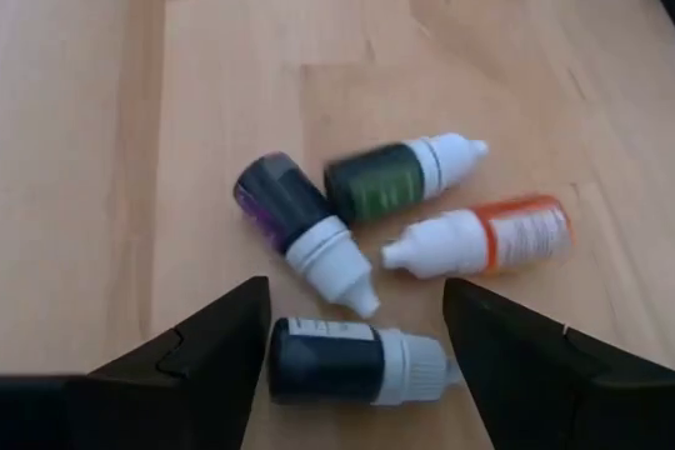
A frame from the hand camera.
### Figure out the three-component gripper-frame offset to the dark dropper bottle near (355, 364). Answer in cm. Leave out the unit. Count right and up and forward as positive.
-0.2, -0.5, -2.1

